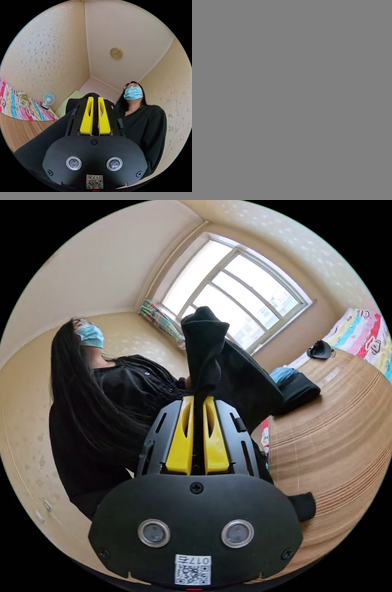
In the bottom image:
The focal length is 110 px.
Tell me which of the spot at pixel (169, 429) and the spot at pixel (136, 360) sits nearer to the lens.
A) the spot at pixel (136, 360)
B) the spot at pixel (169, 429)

B

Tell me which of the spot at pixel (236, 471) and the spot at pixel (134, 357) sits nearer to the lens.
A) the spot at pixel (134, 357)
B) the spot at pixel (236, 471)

B

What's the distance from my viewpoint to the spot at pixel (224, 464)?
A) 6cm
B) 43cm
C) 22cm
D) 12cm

A

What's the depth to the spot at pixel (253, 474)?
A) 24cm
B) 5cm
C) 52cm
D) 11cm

B

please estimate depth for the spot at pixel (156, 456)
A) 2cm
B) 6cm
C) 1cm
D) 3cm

B

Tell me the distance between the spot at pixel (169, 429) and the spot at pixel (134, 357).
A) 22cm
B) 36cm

B

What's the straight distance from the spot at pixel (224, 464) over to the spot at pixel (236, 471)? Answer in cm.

1cm

